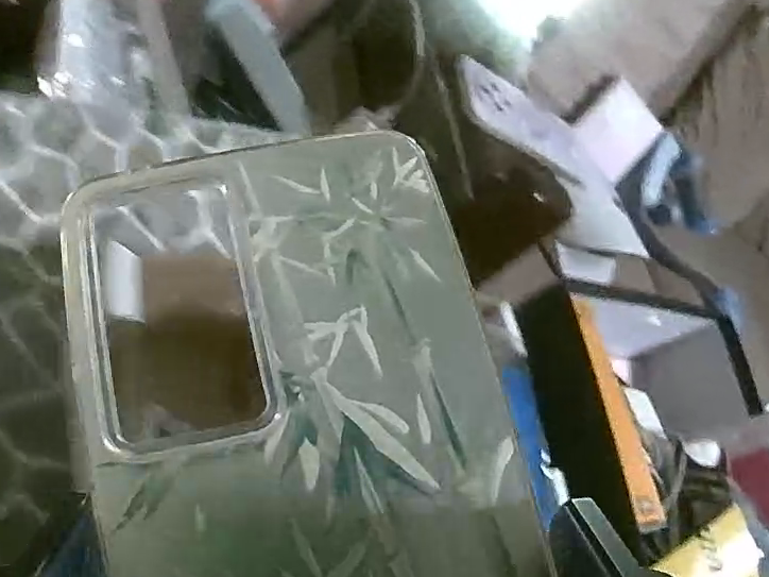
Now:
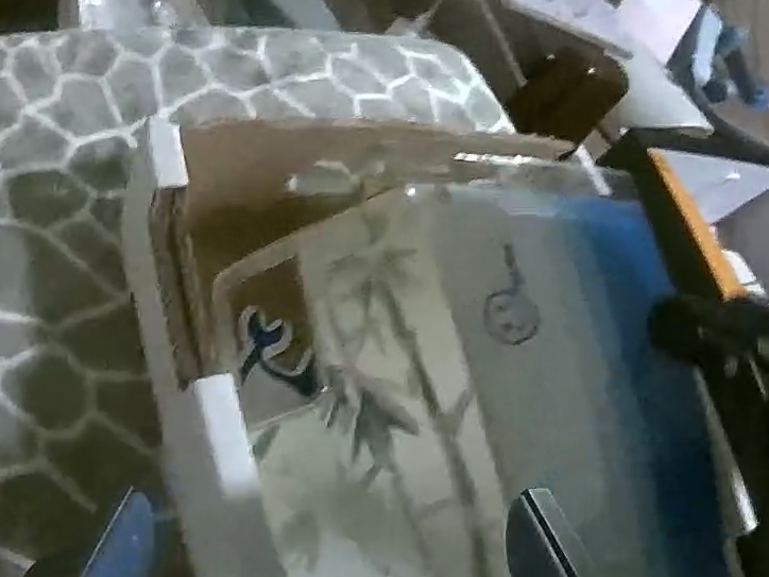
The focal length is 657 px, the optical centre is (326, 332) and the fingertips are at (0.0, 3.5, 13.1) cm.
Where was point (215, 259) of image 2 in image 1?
[152, 376]
